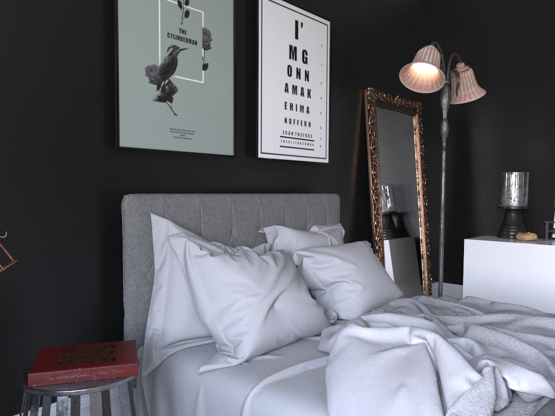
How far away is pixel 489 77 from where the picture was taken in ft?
15.9

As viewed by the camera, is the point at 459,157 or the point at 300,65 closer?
the point at 300,65

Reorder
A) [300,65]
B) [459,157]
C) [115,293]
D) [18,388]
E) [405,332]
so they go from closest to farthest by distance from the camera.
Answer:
[405,332], [18,388], [115,293], [300,65], [459,157]

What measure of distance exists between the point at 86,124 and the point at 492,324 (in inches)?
83.6

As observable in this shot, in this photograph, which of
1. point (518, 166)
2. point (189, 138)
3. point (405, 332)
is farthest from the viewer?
point (518, 166)

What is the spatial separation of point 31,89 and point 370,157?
2679mm

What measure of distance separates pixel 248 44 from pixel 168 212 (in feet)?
4.19

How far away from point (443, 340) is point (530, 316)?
86 cm

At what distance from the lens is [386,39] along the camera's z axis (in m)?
4.29

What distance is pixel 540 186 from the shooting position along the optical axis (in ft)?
15.0

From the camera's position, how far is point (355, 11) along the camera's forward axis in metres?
3.91

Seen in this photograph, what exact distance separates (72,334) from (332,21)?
2859 mm

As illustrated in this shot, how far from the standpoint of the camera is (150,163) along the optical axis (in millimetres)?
2560

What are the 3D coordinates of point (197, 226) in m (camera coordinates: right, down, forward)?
(-0.43, 0.05, 2.60)

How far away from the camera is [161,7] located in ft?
8.24

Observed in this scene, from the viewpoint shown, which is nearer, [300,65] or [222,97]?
[222,97]

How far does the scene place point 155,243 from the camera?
2.35 m

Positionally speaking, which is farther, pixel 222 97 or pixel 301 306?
pixel 222 97

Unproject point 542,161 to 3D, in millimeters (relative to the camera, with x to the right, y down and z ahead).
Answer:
(2513, -531, 4561)

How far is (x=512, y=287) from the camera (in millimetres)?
4160

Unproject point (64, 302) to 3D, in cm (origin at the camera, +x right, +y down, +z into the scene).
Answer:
(-100, 40, 225)

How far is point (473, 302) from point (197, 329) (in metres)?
1.56

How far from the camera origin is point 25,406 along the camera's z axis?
1.73 metres
